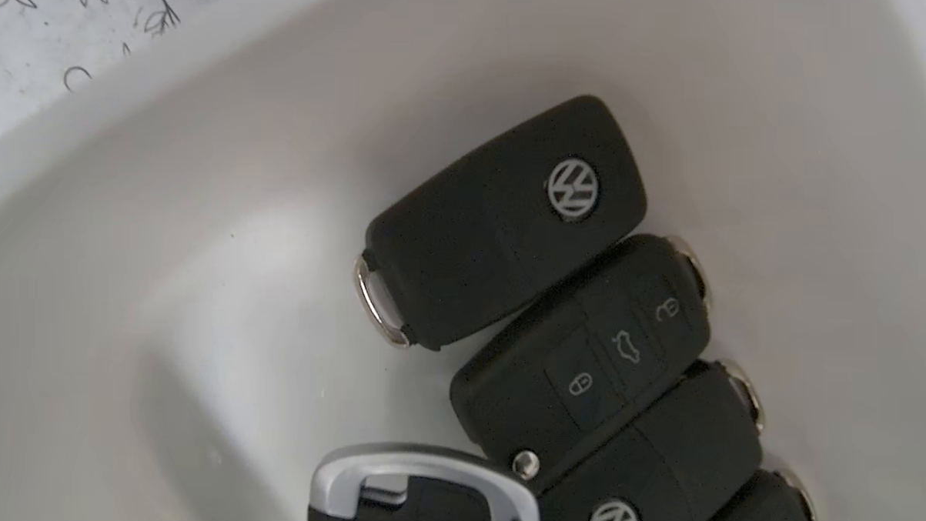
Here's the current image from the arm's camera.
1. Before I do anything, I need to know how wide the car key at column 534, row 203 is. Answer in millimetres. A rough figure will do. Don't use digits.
Thirty-three millimetres
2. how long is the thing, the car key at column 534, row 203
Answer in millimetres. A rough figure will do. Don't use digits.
Sixty-eight millimetres
